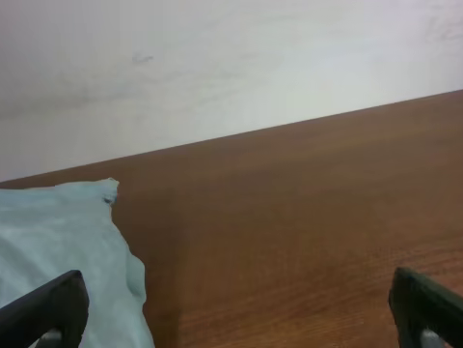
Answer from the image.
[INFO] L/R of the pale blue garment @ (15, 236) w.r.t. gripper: left
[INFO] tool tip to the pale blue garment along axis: 11.5 cm
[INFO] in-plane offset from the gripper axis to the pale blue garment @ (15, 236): 16.6 cm left, then 7.0 cm down
